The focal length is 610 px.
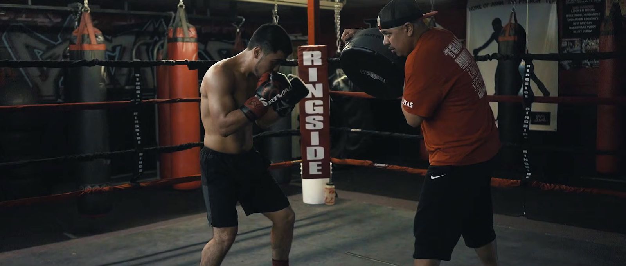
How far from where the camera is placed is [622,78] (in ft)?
17.1

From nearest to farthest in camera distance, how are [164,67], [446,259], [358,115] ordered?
1. [446,259]
2. [164,67]
3. [358,115]

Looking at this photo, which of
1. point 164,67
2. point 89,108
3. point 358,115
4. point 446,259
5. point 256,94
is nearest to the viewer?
point 446,259

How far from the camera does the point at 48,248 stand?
3.14 meters

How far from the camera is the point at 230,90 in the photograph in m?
2.19

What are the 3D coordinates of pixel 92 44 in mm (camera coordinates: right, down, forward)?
(-1439, -575, 3984)

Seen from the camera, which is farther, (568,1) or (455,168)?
(568,1)

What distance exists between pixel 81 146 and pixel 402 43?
290 centimetres

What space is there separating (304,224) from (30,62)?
5.56 ft

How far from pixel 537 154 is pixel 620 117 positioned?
779 millimetres

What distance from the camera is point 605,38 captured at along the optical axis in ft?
16.6

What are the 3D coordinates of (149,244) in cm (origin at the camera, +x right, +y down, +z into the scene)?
(-86, 58, 320)

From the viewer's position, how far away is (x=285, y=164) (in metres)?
4.01

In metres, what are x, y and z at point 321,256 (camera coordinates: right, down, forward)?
(0.04, 0.59, 2.93)

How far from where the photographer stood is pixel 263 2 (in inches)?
173

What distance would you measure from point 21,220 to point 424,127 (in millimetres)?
3114

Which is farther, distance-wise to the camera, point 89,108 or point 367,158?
point 367,158

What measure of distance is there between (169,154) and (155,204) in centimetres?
71

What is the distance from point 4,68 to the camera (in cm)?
456

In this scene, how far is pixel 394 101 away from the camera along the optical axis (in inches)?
260

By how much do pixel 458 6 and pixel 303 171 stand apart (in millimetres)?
3207

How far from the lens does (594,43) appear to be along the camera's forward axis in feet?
17.9

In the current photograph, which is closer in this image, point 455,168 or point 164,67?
point 455,168
